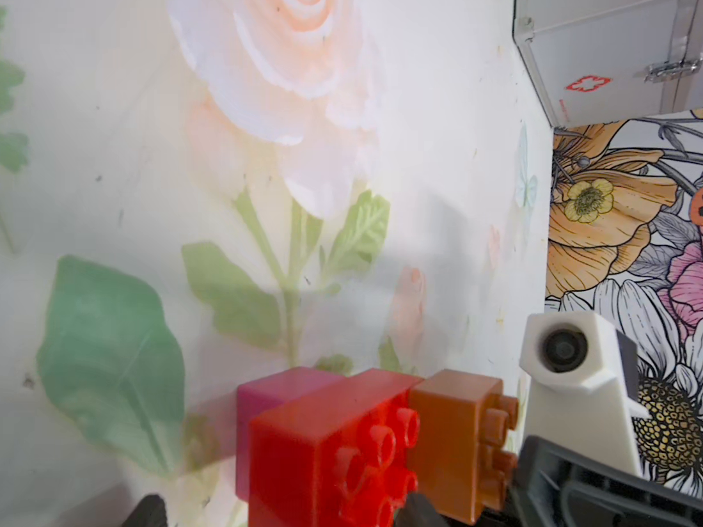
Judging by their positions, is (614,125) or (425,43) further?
(614,125)

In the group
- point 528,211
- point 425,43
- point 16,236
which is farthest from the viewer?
point 528,211

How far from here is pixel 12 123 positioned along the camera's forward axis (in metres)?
0.07

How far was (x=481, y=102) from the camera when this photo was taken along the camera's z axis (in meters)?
0.33

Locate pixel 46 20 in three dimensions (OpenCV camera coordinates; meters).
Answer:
(-0.058, -0.043, 0.075)

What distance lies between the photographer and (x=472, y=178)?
318mm

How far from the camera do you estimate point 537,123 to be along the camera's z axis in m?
0.53

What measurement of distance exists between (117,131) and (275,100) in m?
0.06

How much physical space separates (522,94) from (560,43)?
0.162 ft

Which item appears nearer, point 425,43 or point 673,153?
point 425,43

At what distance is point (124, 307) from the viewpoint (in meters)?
0.09

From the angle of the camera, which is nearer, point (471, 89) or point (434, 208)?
point (434, 208)

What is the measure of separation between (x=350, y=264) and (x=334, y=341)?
0.03 meters

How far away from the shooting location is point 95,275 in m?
0.08

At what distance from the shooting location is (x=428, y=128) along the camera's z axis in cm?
24.5

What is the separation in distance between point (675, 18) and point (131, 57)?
0.45 meters

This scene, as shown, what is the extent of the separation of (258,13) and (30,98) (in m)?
0.07

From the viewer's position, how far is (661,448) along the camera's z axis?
60.6 cm

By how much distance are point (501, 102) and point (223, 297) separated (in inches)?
13.30

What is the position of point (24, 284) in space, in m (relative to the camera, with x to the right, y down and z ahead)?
(-0.061, 0.004, 0.072)

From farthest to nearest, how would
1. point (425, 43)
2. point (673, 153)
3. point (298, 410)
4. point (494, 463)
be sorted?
point (673, 153) → point (425, 43) → point (494, 463) → point (298, 410)

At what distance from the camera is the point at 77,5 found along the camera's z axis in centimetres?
8.0

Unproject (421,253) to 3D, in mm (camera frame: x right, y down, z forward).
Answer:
(35, -5, 240)
